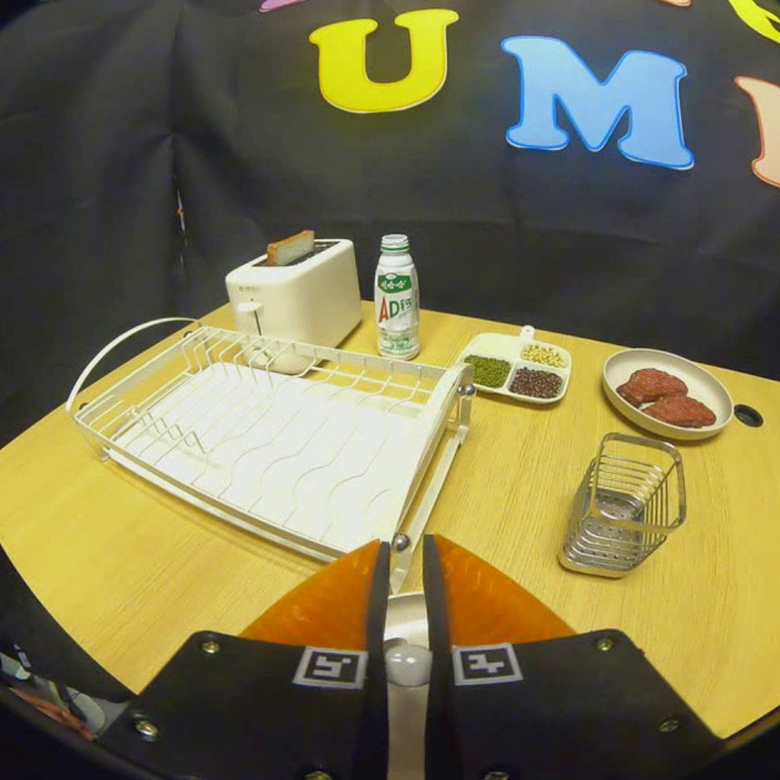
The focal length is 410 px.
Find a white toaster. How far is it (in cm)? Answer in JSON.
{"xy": [294, 300], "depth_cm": 48.3}
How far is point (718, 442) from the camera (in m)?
0.415
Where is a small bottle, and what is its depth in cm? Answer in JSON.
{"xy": [398, 308], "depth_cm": 53.6}
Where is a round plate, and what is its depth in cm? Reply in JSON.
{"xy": [634, 358], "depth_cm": 56.8}
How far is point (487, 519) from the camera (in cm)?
34.8
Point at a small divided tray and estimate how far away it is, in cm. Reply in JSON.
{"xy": [514, 349], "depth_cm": 60.7}
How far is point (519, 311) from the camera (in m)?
0.749
